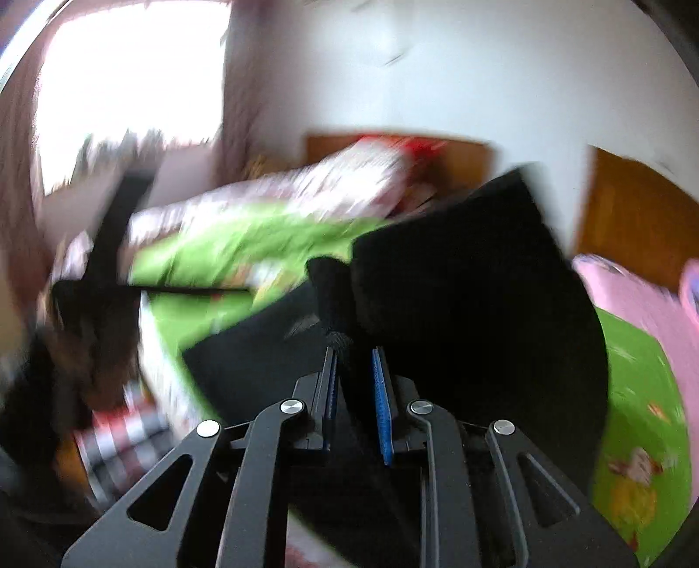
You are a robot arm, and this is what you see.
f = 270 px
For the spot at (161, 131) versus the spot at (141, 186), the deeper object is the spot at (161, 131).
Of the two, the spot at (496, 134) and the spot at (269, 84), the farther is the spot at (269, 84).
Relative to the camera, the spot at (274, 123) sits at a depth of 7.0 feet.
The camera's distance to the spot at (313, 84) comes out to 5.7 feet.
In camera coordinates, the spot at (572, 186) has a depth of 3.4 feet.
